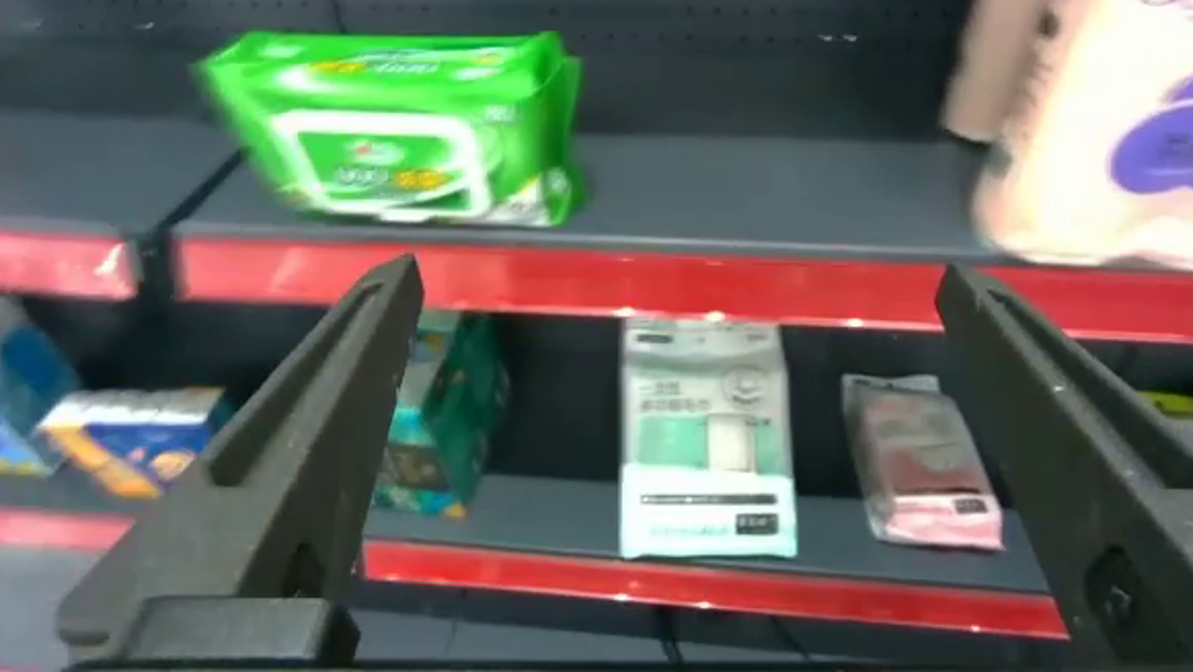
### Okay, and how long is the green wipes pack seen at column 389, row 128? Answer in a sentence.
Physically, the green wipes pack seen at column 389, row 128 is about 18.8 cm in length.

